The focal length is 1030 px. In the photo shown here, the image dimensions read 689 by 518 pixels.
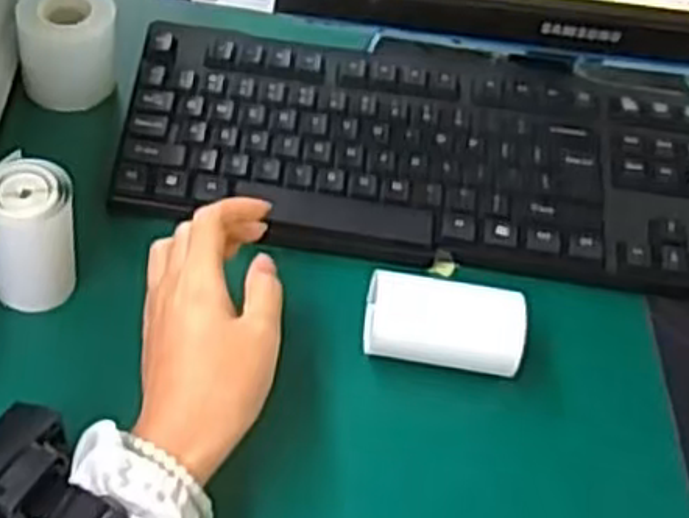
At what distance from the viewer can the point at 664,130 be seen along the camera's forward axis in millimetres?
658

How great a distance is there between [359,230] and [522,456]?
0.480 ft

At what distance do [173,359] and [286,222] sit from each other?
0.423ft

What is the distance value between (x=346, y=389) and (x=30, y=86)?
28.8 cm

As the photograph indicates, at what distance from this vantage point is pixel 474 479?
0.541 meters

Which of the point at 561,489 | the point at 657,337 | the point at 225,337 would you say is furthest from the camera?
the point at 657,337

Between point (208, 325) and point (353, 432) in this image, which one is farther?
point (353, 432)

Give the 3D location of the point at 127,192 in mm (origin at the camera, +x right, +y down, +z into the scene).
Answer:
(-127, -38, 590)

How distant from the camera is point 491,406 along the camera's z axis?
1.862 ft

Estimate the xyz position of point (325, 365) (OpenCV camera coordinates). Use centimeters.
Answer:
(-1.2, 5.7, 56.3)

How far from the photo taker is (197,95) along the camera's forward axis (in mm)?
628

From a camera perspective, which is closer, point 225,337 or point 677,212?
point 225,337

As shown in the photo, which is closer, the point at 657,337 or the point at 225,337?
the point at 225,337

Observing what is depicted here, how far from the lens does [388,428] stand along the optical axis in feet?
1.808

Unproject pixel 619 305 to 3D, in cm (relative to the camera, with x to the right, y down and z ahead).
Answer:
(15.1, 2.4, 61.2)

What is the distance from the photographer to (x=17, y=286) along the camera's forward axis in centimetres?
53.6

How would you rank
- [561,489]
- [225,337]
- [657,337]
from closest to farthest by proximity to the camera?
[225,337] → [561,489] → [657,337]

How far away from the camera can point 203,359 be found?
0.475 meters

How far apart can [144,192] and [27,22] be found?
14.3 centimetres

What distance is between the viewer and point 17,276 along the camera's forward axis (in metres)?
0.533

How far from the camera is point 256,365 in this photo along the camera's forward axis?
0.482 metres

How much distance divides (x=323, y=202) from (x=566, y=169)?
0.149 meters

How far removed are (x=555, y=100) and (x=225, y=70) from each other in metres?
0.206
